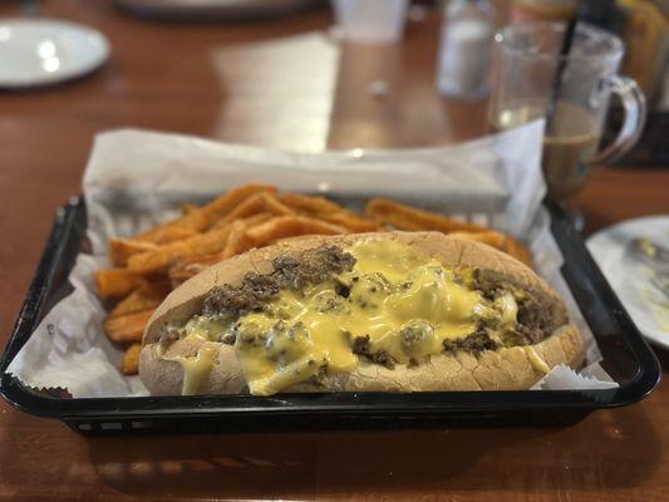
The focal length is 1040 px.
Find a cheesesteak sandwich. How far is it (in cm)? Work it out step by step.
Location: (358, 319)
Endpoints: (147, 330), (565, 311)
Span in pixels = √((565 - 147)² + (330 - 311)²) = 418 px
True span ≈ 19.5 cm
Depth = focal length · true span / span in pixels = 1040 · 19.5 / 418 = 48.5 cm
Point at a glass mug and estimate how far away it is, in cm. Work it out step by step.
Location: (574, 102)
Endpoints: (521, 24), (603, 162)
Span in pixels = √((603 - 521)² + (162 - 24)²) = 161 px
True span ≈ 9.9 cm
Depth = focal length · true span / span in pixels = 1040 · 9.9 / 161 = 64.0 cm
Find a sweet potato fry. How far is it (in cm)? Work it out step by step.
Location: (414, 217)
Endpoints: (367, 208), (486, 230)
Span in pixels = √((486 - 367)² + (230 - 208)²) = 121 px
True span ≈ 6.9 cm
Depth = focal length · true span / span in pixels = 1040 · 6.9 / 121 = 59.3 cm
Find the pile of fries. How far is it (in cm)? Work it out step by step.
Location: (239, 236)
Endpoints: (96, 277), (513, 240)
Span in pixels = √((513 - 96)² + (277 - 240)²) = 419 px
True span ≈ 22.7 cm
Depth = focal length · true span / span in pixels = 1040 · 22.7 / 419 = 56.3 cm
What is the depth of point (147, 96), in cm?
82.5
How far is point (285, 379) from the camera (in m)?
0.46
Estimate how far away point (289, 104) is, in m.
0.82
